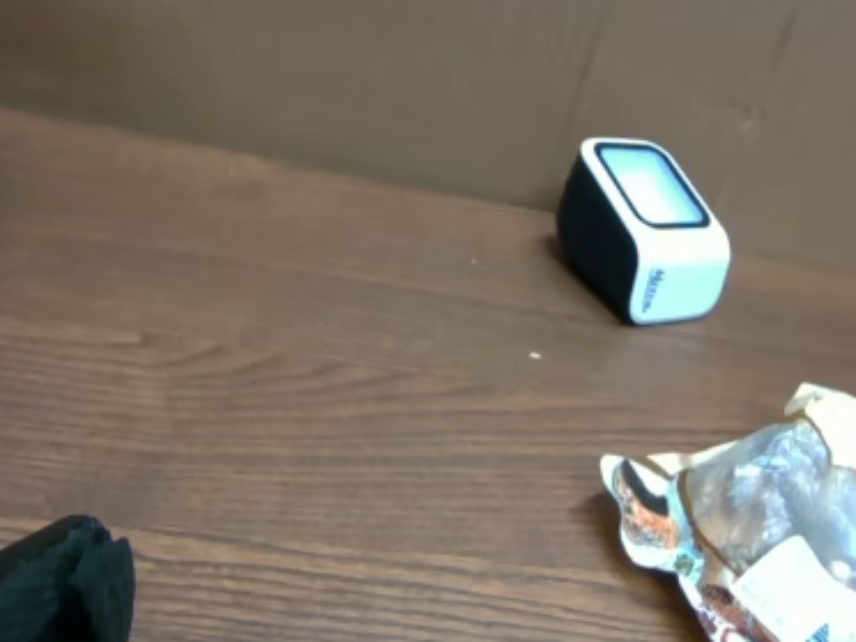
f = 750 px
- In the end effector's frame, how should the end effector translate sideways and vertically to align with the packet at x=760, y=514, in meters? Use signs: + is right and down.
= +0.125, +0.157
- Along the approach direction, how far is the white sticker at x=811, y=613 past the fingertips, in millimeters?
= 132
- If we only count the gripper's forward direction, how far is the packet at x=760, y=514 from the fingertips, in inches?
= 7.1
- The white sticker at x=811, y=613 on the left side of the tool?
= No
